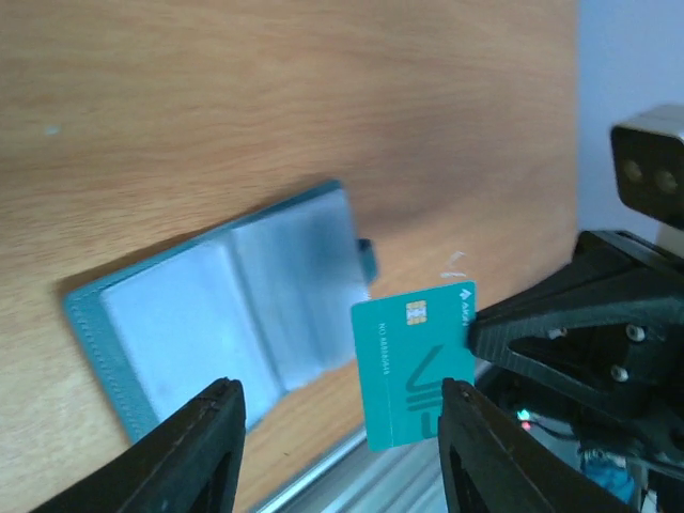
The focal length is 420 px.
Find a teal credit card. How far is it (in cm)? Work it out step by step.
Position in the image: (409, 336)
Edges: (359, 374), (474, 359)
Size in the image = √((474 − 359)² + (374 − 359)²) = 116 px
Real size ≈ 5.2 cm
Distance = focal length × real size / size in the image = 420 × 5.2 / 116 = 18.8 cm
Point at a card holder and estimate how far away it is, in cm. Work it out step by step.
Position in the image: (248, 301)
Edges: (102, 384), (375, 264)
Size in the image = √((375 − 102)² + (384 − 264)²) = 298 px
Real size ≈ 15.4 cm
Distance = focal length × real size / size in the image = 420 × 15.4 / 298 = 21.7 cm
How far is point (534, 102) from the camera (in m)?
0.47
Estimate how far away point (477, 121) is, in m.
0.38
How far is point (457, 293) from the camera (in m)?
0.17
